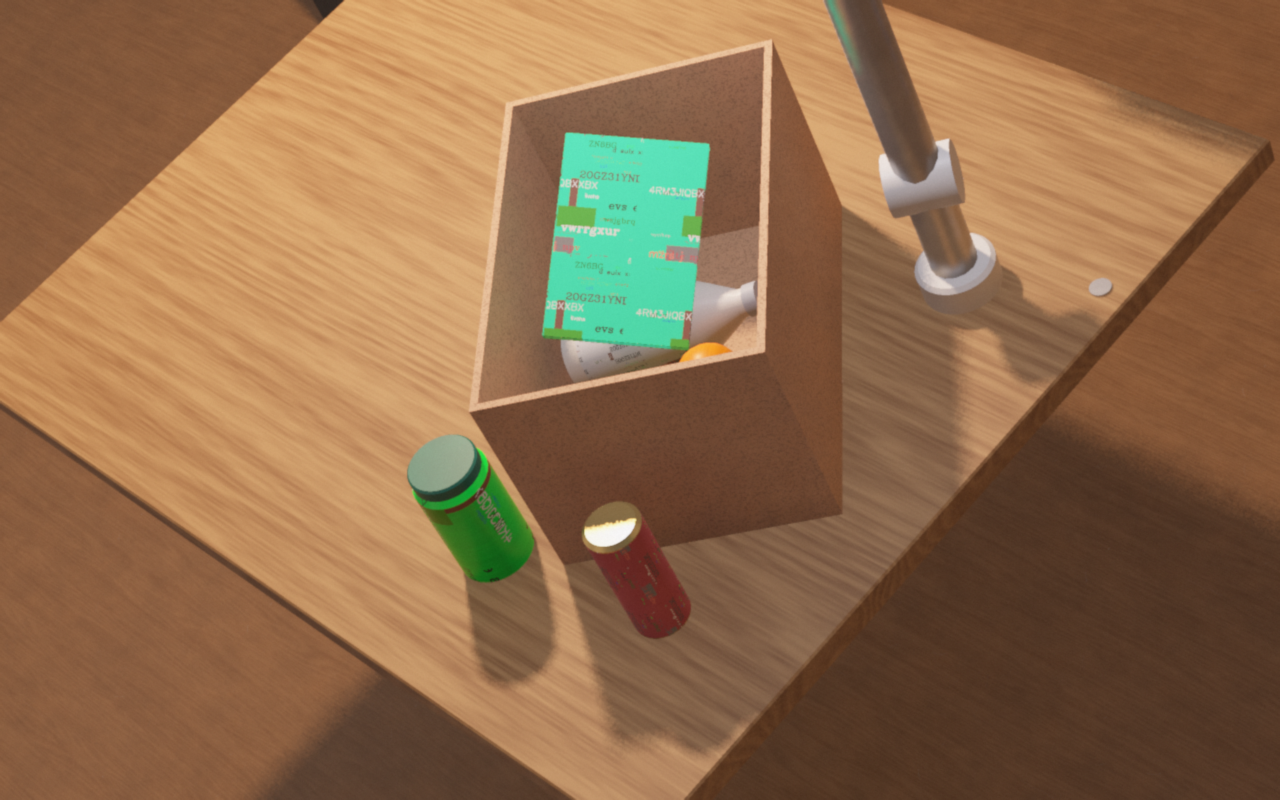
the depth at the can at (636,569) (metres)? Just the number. 2.18
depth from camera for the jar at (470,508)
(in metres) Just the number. 2.29
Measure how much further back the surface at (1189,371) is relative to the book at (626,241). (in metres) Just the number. 0.93
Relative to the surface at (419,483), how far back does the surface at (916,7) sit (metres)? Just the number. 1.58
